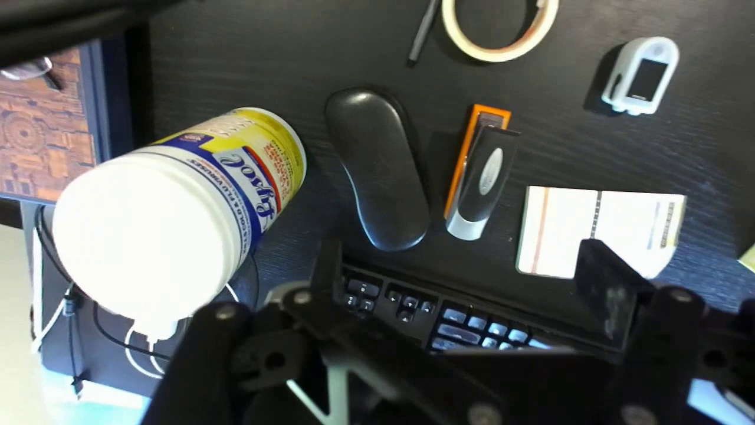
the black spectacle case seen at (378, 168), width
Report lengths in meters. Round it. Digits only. 0.07
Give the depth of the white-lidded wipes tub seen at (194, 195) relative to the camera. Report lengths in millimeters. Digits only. 251
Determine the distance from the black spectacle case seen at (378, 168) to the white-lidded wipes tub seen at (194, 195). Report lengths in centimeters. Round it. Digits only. 19
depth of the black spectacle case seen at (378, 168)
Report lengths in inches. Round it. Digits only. 16
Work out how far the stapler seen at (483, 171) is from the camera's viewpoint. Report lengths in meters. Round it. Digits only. 0.36
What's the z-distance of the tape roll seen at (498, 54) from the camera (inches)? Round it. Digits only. 15
